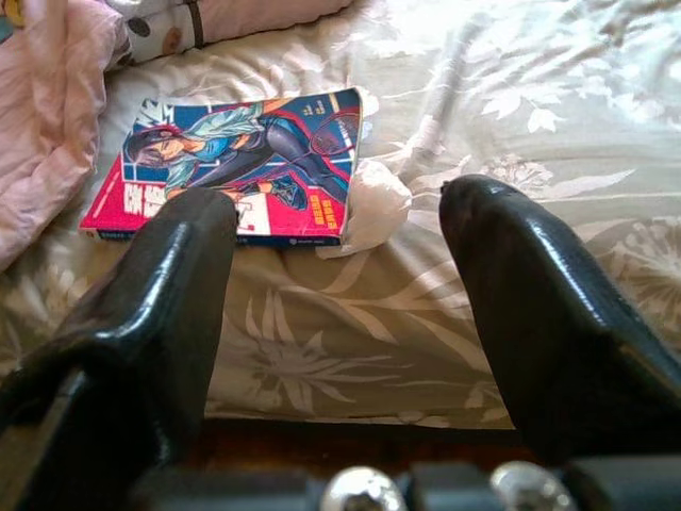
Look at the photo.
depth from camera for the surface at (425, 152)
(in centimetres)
35.3 centimetres
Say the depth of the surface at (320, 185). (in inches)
12.9 inches
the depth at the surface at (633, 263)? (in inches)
11.3 inches
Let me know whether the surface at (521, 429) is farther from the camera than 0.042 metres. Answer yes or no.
yes
